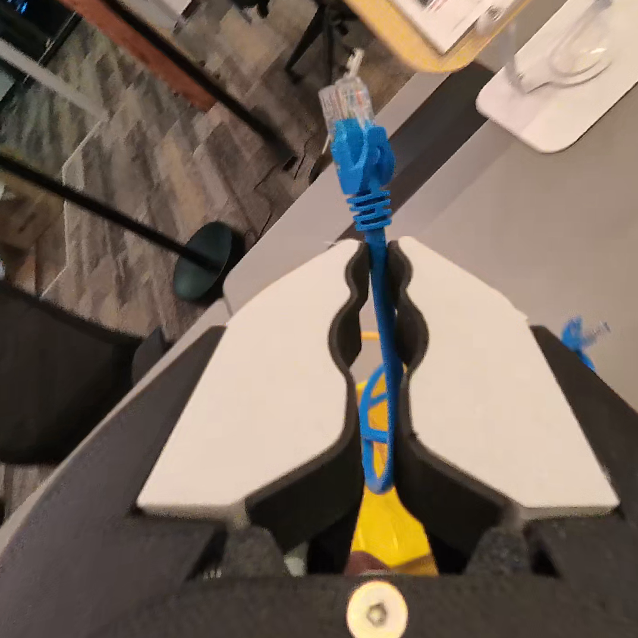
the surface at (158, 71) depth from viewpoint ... 255.8 cm
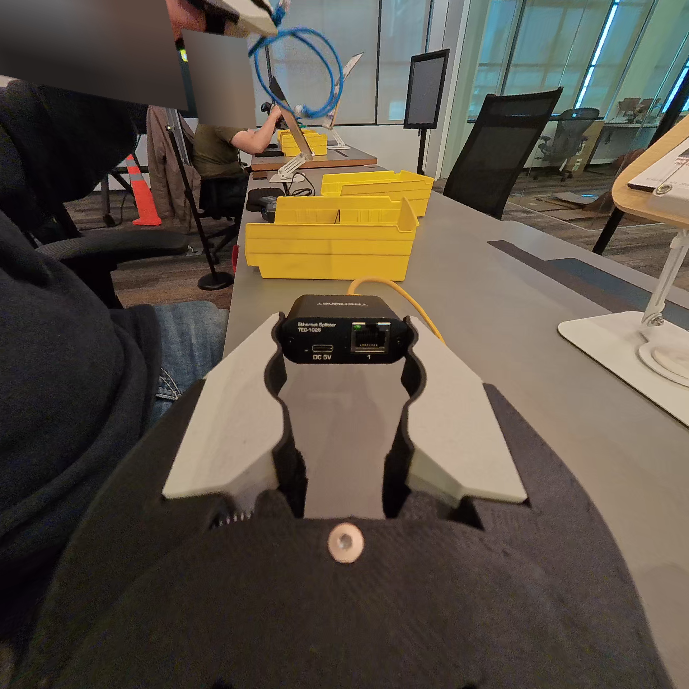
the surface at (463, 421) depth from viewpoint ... 7.8 cm
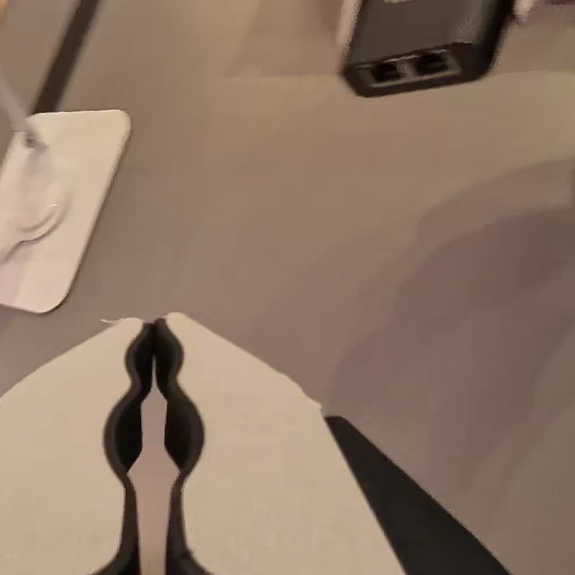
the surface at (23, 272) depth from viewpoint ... 55.3 cm
